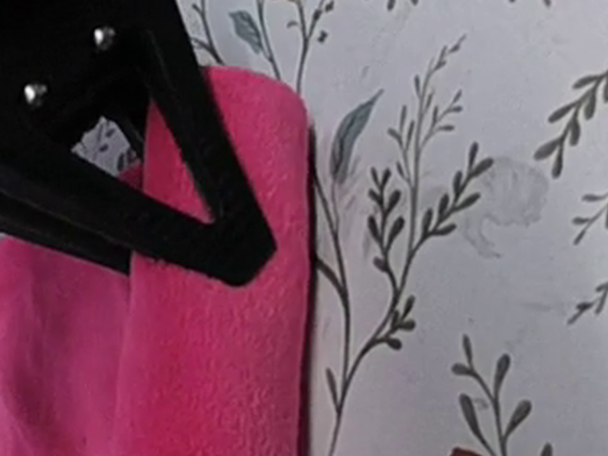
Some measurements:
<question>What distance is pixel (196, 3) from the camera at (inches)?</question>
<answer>Approx. 10.4 inches.</answer>
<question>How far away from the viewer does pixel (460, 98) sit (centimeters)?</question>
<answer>Approx. 16.7 centimeters.</answer>
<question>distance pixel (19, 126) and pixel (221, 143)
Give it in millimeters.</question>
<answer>Approx. 48 millimeters.</answer>
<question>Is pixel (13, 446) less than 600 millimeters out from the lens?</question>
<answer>Yes.</answer>
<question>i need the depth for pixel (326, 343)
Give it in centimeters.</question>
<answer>Approx. 17.9 centimeters.</answer>
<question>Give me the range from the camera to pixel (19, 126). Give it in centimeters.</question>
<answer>Approx. 13.9 centimeters.</answer>
